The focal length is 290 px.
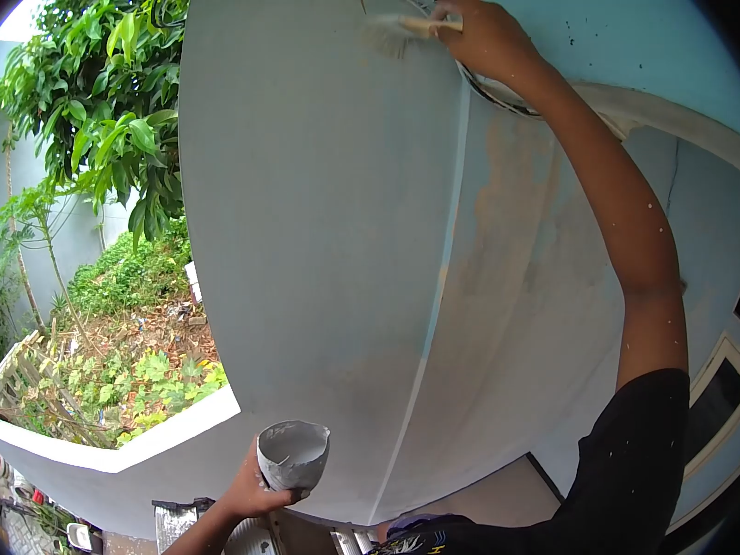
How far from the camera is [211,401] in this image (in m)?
0.611

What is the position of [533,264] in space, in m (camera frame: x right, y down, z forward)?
(0.406, -0.034, 0.623)

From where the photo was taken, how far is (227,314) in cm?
41.3

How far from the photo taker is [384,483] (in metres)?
1.024

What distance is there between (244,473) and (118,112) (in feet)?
7.329

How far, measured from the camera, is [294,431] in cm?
33.8

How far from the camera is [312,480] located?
11.46 inches

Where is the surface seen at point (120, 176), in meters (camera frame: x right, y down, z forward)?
(-1.070, -0.448, 0.812)

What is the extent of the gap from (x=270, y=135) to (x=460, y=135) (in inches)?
11.31

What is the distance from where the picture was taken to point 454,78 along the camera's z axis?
346 mm

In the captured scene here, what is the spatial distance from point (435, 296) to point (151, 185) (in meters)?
1.295

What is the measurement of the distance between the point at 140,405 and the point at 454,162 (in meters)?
1.444

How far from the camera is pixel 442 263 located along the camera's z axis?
51.1 centimetres

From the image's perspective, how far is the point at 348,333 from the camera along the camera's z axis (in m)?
0.529

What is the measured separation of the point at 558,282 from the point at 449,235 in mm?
493

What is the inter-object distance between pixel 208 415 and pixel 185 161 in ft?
1.942

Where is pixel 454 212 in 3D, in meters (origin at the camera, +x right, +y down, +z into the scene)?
(0.143, -0.111, 0.460)

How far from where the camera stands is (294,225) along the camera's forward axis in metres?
0.387
